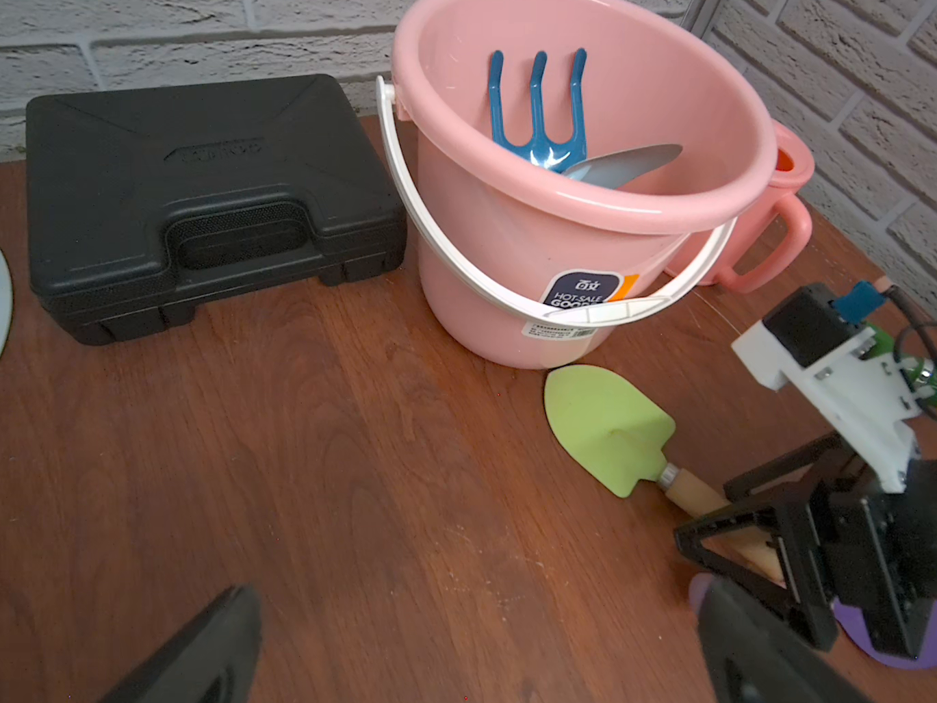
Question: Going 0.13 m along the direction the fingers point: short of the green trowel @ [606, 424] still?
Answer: yes

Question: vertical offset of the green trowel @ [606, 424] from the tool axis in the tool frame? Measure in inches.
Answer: down 5.0 in

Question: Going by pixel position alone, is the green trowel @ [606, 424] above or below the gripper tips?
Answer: above

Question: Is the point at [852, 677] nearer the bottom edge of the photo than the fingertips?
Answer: yes

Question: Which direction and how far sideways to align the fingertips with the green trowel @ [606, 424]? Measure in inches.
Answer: right 3.6 in

